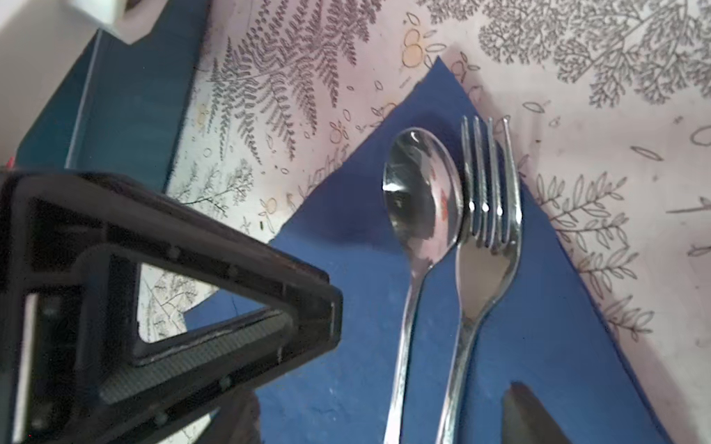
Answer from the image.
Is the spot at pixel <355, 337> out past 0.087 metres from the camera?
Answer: yes
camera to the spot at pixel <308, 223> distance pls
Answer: approx. 0.217 metres
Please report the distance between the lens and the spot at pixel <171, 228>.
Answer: approx. 0.117 metres
